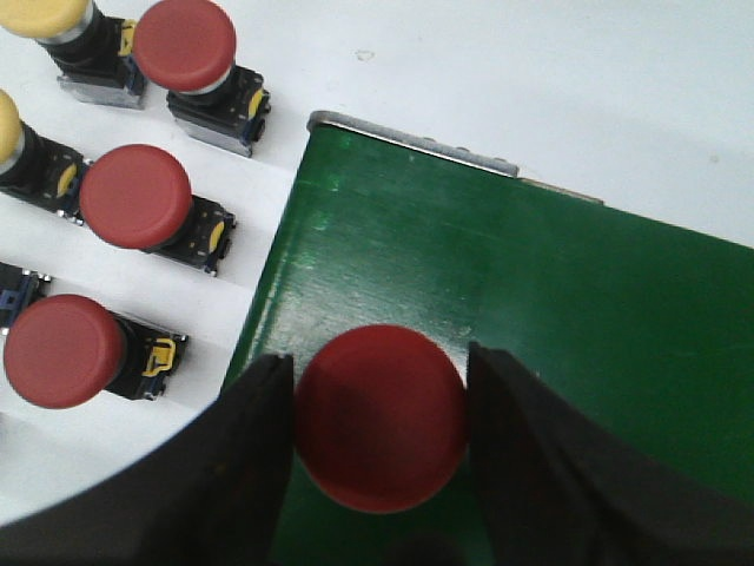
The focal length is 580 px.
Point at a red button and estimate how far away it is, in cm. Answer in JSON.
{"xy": [64, 347], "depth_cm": 19.3}
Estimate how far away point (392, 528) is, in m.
0.19
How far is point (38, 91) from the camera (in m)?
0.29
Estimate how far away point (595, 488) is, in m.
0.07
